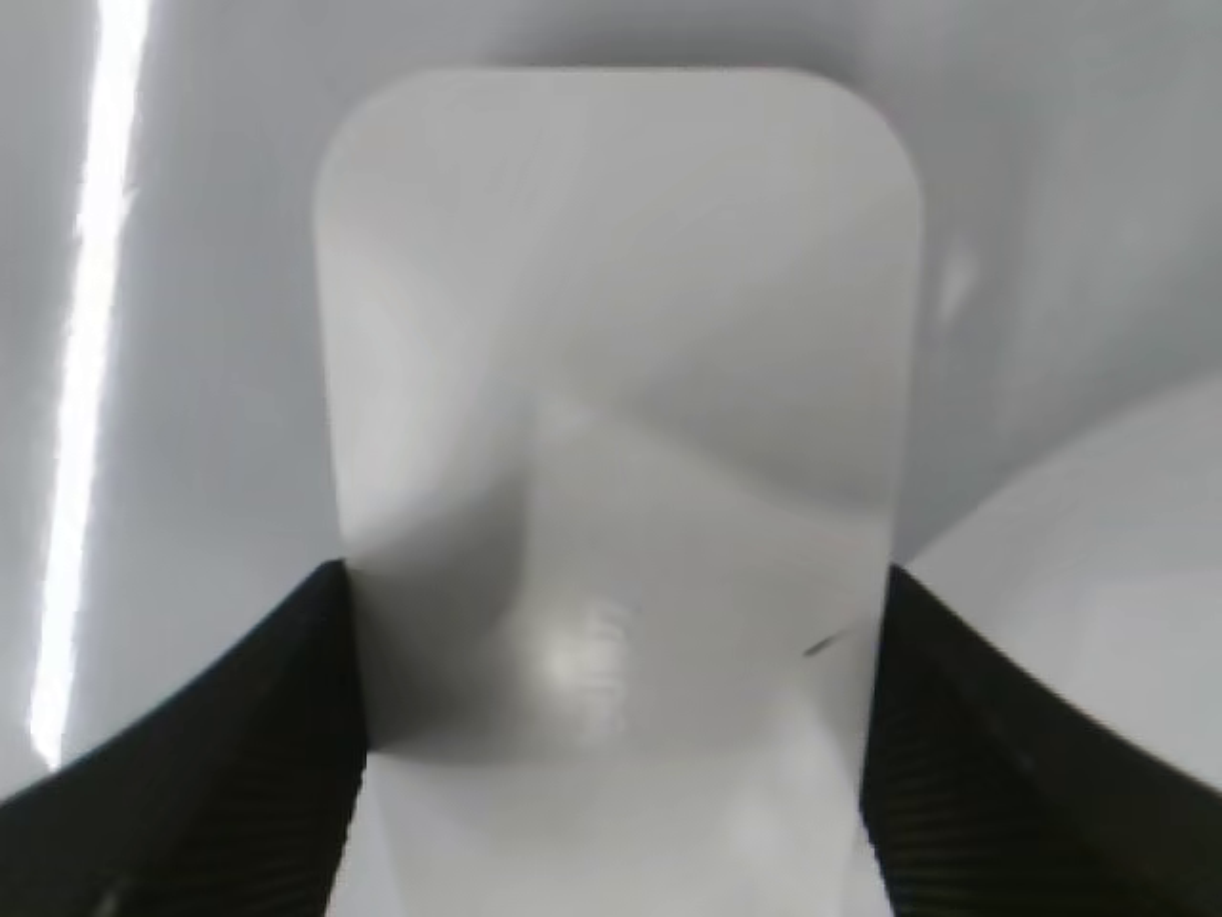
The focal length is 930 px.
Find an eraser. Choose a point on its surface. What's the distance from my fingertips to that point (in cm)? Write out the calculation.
Where the fingertips would meet: at (606, 620), depth ≈ 12.1 cm
Eraser: at (613, 419), depth ≈ 9.9 cm
Ahead = object depth − fingertip depth = 9.9 − 12.1 = -2.2 cm
Right of the fingertips ≈ 0.1 cm
Down from the fingertips ≈ -2.6 cm
Distance = √(ahead² + right² + down²) = √((-2.2)² + 0.1² + (-2.6)²) = 3.4 cm
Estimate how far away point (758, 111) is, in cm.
9.0
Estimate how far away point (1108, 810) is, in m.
0.07
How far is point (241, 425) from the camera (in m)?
0.14
